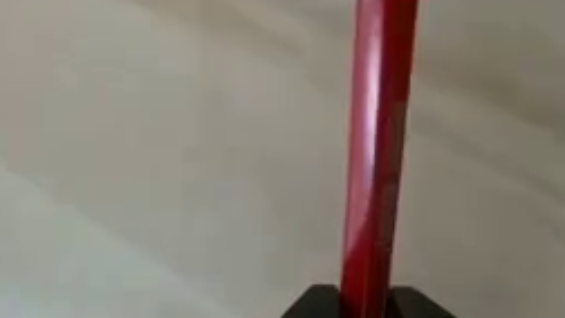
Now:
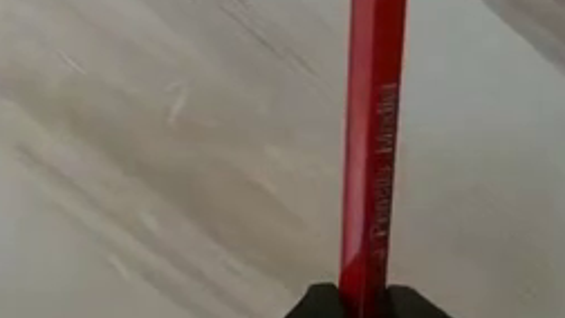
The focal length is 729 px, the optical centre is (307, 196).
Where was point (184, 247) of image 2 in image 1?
out of view
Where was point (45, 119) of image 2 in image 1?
[436, 80]
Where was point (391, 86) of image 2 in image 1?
moved
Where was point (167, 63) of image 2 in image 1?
out of view
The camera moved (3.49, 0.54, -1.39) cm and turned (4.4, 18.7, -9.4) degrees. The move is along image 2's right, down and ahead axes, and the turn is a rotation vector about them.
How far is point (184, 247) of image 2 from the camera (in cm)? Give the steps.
Match in image 1: out of view, so can't triangulate
Estimated depth: about 15.1 cm
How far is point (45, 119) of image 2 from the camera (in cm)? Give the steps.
Match in image 1: (436, 80)
Lens distortion: small
Corrected for the turn = (436, 80) rotated by (-4.4, -18.7, 9.4) degrees = (209, 140)
Disparity in x = 209 - 45 = 164 px
Pixels from centre = 209 - 307 = -98 px
Depth = (focal length * move right - pixels from centre * move ahead) / disparity = (729 * 3.49 - (-98) * (-1.39)) / 164 = (2544.21 - 136.22) / 164 = 2407.99 / 164 = 14.7 cm
